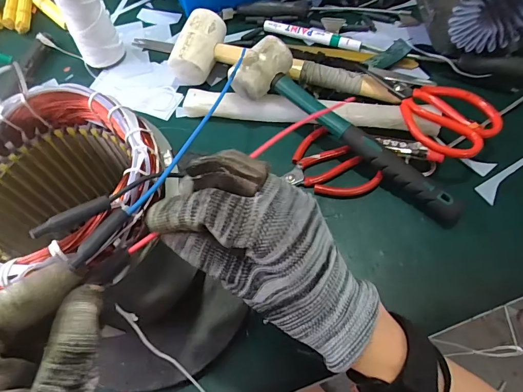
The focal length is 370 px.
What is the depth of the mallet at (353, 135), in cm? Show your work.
Edges: (254, 45), (451, 226)
Actual size ≈ 29.3 cm
Size in pixels = √((451 − 254)² + (226 − 45)²) = 268 px
Depth = focal length × actual size ÷ size in pixels = 370 × 29.3 ÷ 268 = 40.5 cm
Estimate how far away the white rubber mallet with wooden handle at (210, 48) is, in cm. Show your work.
Edges: (187, 18), (398, 103)
Actual size ≈ 28.7 cm
Size in pixels = √((398 − 187)² + (103 − 18)²) = 227 px
Depth = focal length × actual size ÷ size in pixels = 370 × 28.7 ÷ 227 = 46.8 cm
